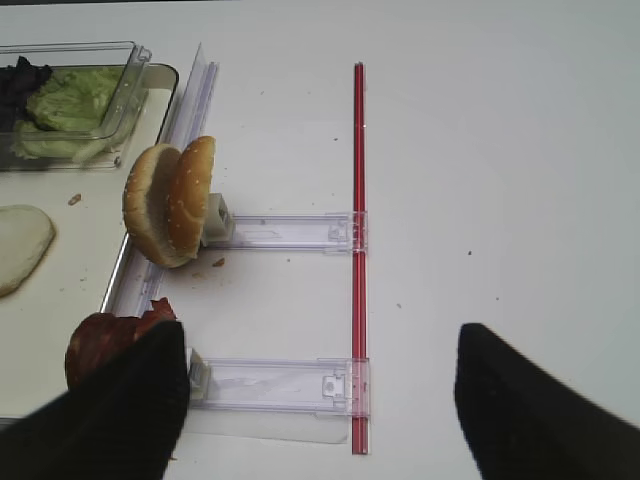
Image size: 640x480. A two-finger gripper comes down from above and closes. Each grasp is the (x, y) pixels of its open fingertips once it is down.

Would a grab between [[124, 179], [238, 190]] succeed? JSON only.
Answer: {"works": true}

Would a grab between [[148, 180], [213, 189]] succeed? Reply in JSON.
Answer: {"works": false, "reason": "too_narrow"}

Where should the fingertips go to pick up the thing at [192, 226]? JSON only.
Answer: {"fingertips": [[118, 191], [235, 195]]}

